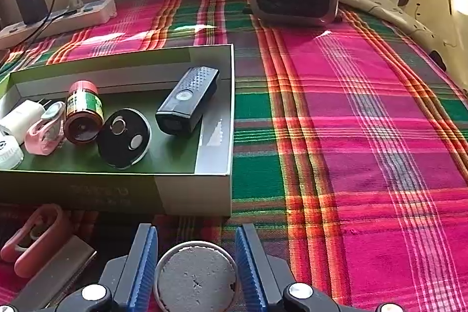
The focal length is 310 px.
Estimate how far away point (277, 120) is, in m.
0.228
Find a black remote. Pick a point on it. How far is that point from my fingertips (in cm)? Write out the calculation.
Where the fingertips would meet: pixel (196, 240), depth ≈ 12.9 cm
Black remote: pixel (179, 114), depth ≈ 20.7 cm
Forward = object depth - fingertip depth = 20.7 - 12.9 = 7.8 cm
Right of the fingertips ≈ -1.0 cm
Down from the fingertips ≈ -6.4 cm
Total distance = sqrt(forward^2 + right^2 + down^2) = sqrt(7.8^2 + (-1.0)^2 + (-6.4)^2) = 10.1 cm
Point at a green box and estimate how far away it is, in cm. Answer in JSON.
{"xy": [182, 175], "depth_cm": 15.1}
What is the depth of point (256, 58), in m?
0.303
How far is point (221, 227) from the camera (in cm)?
16.7
